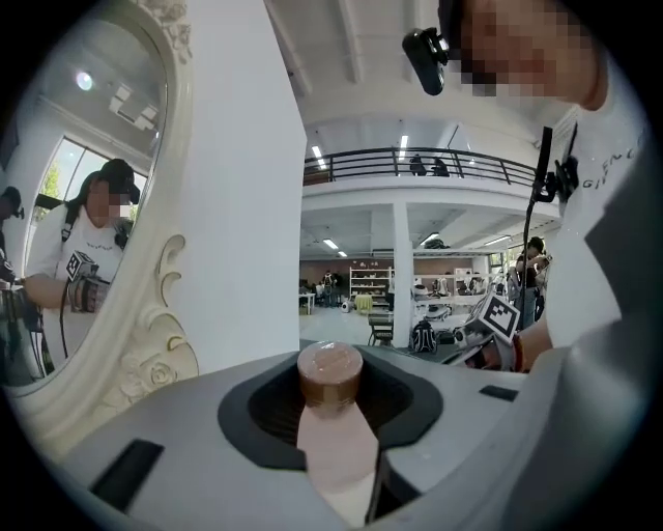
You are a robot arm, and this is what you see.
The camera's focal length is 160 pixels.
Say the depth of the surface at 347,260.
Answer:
575.3 centimetres
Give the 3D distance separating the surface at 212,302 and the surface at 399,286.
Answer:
239.2 centimetres
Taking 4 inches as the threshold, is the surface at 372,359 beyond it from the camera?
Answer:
Nope
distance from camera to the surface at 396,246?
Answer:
230.5 centimetres
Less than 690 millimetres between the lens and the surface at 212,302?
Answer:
Yep
